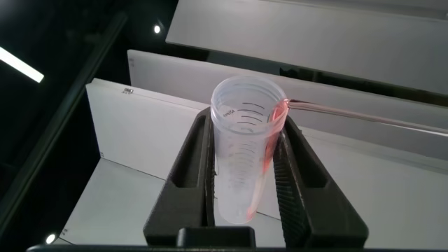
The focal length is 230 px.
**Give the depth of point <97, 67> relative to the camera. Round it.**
2.6 m

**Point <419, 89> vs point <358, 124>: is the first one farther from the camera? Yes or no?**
yes

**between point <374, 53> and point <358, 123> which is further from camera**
point <374, 53>

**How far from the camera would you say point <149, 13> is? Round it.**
2.8 m

